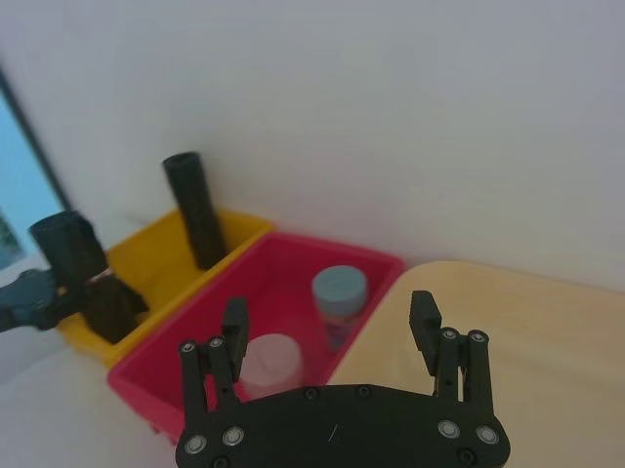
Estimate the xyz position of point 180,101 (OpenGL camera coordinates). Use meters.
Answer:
(-0.171, 0.168, -0.486)

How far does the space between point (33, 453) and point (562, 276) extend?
48.8 centimetres

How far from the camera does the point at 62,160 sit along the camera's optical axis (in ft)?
2.530

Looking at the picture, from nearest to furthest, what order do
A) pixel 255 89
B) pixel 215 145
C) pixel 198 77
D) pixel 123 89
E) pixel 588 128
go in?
pixel 588 128
pixel 255 89
pixel 198 77
pixel 215 145
pixel 123 89

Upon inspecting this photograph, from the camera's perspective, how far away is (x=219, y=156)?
0.497 meters

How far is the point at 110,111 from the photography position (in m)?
0.583

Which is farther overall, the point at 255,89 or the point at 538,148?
the point at 255,89

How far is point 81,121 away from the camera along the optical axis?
64.8 cm

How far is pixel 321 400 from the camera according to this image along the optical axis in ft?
0.368

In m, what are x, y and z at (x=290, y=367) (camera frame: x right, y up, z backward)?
(-0.017, -0.098, -0.281)

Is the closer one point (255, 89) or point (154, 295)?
point (255, 89)

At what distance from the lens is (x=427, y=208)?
14.42 inches

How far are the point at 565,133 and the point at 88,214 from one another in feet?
2.920

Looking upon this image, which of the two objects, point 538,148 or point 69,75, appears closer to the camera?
point 538,148

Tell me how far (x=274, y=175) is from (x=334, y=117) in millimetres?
118

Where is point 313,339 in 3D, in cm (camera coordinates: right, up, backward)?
(0.0, -11.2, -40.4)

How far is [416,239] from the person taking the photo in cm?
39.1

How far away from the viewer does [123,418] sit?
14.01 inches

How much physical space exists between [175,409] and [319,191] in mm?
259

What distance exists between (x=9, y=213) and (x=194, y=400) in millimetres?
1309

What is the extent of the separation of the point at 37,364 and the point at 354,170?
41.4 centimetres

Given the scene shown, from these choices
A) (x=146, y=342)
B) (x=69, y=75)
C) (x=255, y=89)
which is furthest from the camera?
(x=69, y=75)

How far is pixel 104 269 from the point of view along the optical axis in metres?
0.399
